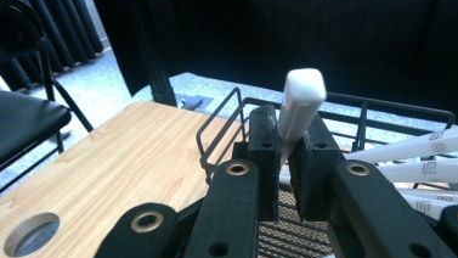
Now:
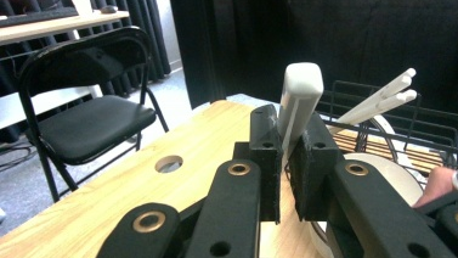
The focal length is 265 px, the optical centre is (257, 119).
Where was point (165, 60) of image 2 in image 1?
[94, 34]
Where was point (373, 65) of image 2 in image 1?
[332, 34]
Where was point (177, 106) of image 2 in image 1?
[114, 91]
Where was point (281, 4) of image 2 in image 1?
out of view
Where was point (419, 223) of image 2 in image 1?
on the gripper
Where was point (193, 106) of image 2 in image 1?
[132, 93]
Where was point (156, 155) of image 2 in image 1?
[13, 215]
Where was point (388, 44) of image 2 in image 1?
[348, 9]
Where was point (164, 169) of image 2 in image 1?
[22, 246]
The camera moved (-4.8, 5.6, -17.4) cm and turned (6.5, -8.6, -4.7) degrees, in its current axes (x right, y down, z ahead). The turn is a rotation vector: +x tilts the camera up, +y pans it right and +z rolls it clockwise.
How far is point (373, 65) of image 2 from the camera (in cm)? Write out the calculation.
In image 1: (332, 34)
Lens distortion: small
With the camera's turn undone = (332, 34) rotated by (-6.5, 8.6, 4.7) degrees = (380, 70)
Shift in x = 380 - 373 = 7 px, too small to triangulate
Depth by eye ≈ 120.3 cm
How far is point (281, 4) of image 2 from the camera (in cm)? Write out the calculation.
In image 1: out of view, so can't triangulate
Depth by eye ≈ 132.0 cm
